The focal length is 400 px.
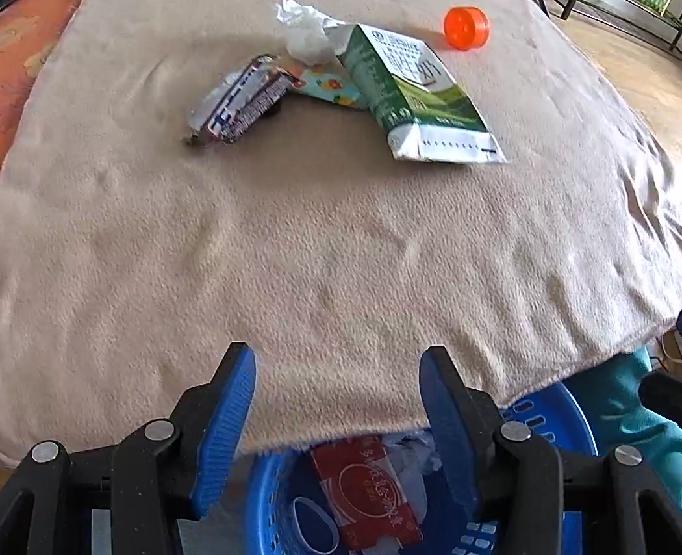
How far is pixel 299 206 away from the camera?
21.1 cm

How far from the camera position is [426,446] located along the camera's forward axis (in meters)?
0.404

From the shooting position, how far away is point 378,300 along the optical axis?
0.197 meters

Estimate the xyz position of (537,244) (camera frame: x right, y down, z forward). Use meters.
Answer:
(0.124, -0.019, 0.232)

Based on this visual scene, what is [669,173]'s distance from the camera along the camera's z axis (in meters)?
0.321

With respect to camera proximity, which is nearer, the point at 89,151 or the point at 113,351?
the point at 113,351

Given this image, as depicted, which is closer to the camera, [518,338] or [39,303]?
[39,303]

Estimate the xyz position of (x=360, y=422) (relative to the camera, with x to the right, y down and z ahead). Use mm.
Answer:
(9, 65, 170)

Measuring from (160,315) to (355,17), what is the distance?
1.055ft

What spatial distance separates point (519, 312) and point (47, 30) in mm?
511

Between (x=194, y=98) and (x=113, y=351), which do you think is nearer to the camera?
(x=113, y=351)

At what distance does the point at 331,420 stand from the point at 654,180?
1.249ft

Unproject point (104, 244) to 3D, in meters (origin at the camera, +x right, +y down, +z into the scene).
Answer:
(-0.123, -0.016, 0.183)

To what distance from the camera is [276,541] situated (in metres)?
0.231

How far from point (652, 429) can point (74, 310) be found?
0.515 m

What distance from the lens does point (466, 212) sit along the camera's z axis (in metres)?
0.232

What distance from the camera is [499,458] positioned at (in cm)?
7.0

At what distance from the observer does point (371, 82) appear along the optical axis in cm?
21.7

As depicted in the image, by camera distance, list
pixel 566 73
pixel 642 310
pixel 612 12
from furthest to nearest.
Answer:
pixel 612 12 → pixel 566 73 → pixel 642 310

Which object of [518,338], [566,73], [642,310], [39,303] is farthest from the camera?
[566,73]

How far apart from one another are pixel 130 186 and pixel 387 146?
0.517 ft

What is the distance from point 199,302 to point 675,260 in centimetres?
37.5

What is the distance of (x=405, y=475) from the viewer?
390 millimetres
